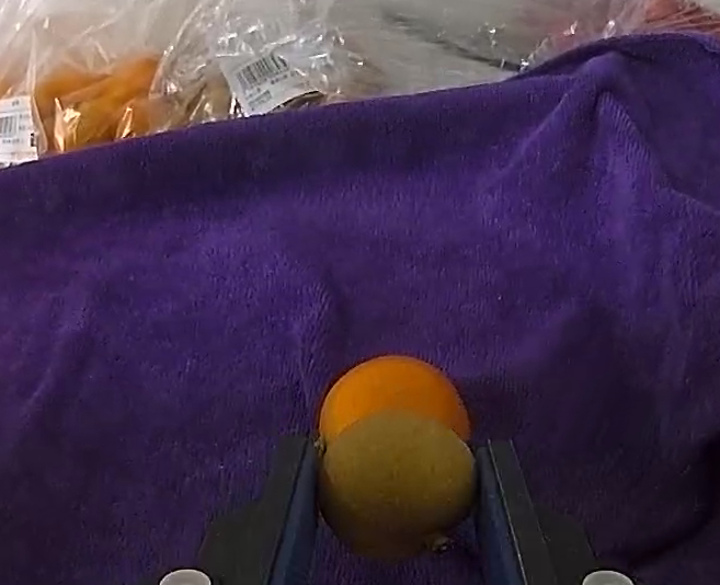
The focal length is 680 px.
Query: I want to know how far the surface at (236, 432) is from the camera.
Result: The range from the camera to the surface at (236, 432) is 0.181m.
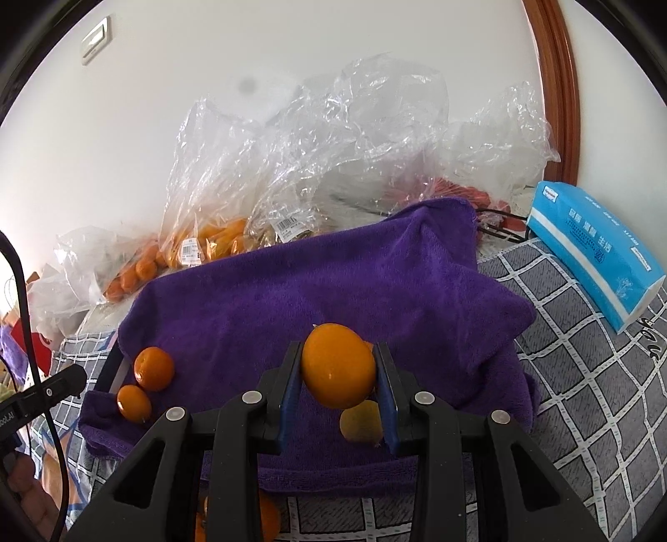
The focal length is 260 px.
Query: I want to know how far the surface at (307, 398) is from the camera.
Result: The range from the camera to the surface at (307, 398) is 0.152m.
